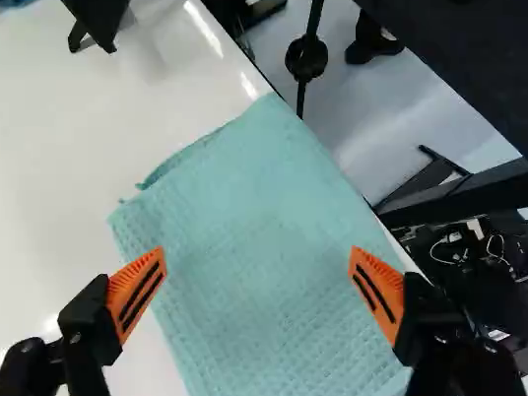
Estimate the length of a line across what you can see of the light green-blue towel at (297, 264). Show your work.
Actual span ≈ 19.2 cm
Opposite edges: (163, 327), (379, 227)
Apparent span = √((379 − 163)² + (327 − 227)²) = 238 px
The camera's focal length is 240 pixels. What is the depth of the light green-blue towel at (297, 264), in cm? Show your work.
Depth = focal length × actual span ÷ apparent span = 240 × 19.2 ÷ 238 = 19.4 cm
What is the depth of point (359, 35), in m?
1.040
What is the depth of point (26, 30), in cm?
27.1
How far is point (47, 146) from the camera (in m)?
0.236
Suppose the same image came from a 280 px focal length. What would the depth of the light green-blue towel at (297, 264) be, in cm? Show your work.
Depth = focal length × actual span ÷ apparent span = 280 × 19.2 ÷ 238 = 22.6 cm
